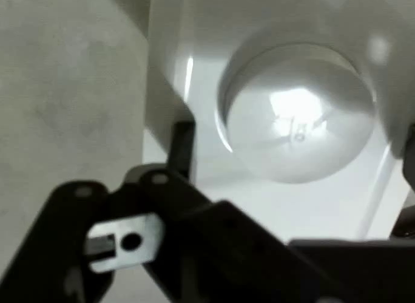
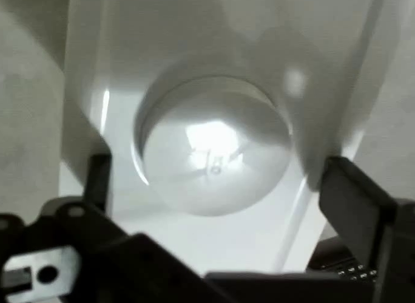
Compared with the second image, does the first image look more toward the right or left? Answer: left
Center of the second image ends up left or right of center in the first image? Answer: right
